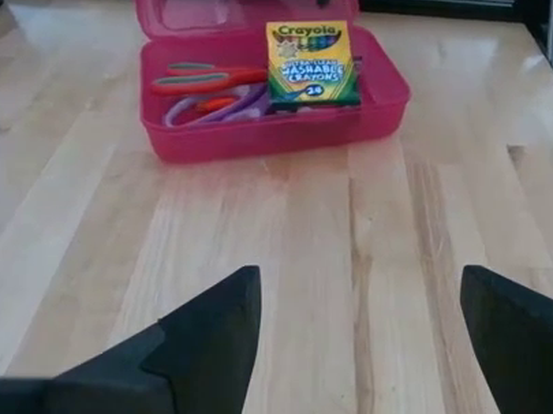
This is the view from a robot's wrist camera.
Q: To place the scissors seen at (212, 85) at the crayon box seen at (310, 64), which direction across the image would it travel, left or right?
A: right
Q: Based on this camera view, which vertical direction (up or down) moves the gripper toward the crayon box seen at (310, 64)?
A: up
